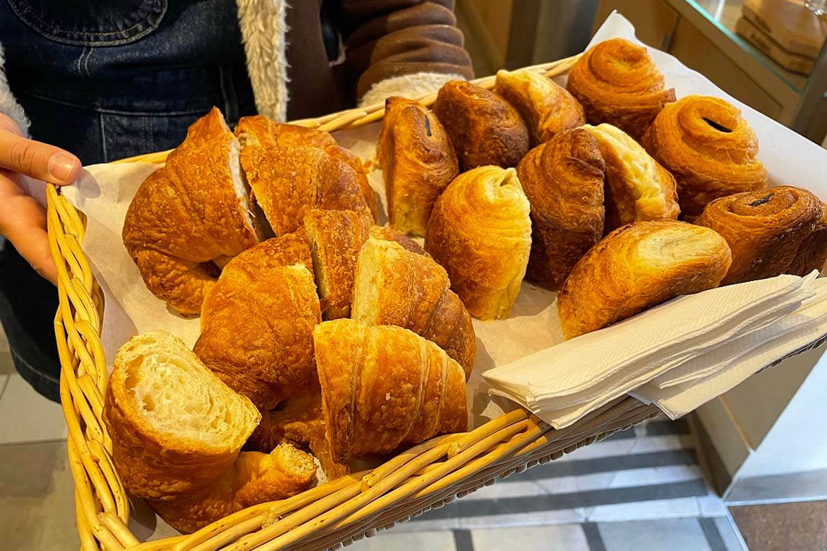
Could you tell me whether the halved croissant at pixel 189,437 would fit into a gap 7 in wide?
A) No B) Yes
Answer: B) Yes
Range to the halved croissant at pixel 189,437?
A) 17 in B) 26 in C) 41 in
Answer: A) 17 in
